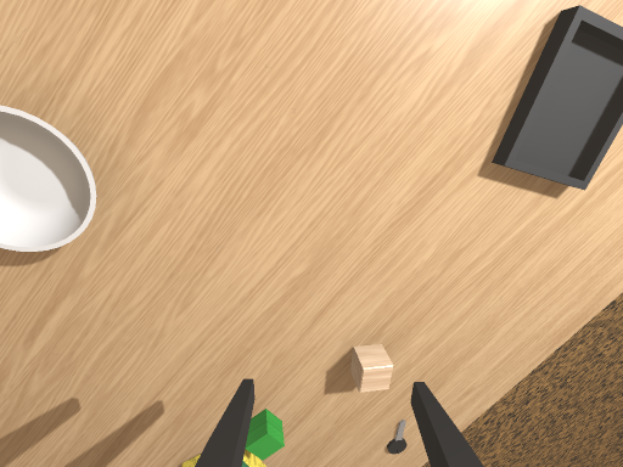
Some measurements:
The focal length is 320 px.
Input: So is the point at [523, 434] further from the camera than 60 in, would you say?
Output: yes
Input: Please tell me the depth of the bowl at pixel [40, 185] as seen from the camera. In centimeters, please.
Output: approximately 19.8 cm
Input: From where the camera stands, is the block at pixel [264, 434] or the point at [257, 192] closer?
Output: the point at [257, 192]
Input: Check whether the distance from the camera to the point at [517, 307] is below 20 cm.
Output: no
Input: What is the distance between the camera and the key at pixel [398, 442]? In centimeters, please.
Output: approximately 36.2 cm
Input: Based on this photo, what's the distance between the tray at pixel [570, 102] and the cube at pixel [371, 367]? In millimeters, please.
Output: approximately 263 mm
